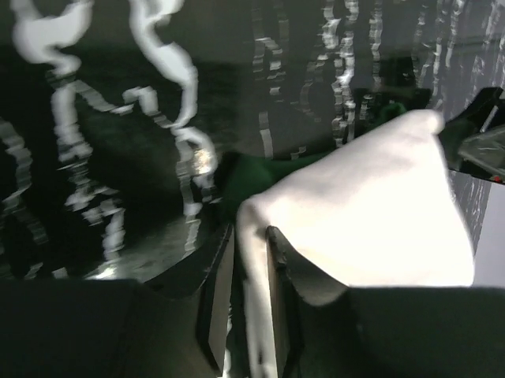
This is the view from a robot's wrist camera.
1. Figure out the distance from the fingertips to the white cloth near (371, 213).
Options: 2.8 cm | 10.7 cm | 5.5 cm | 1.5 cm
10.7 cm
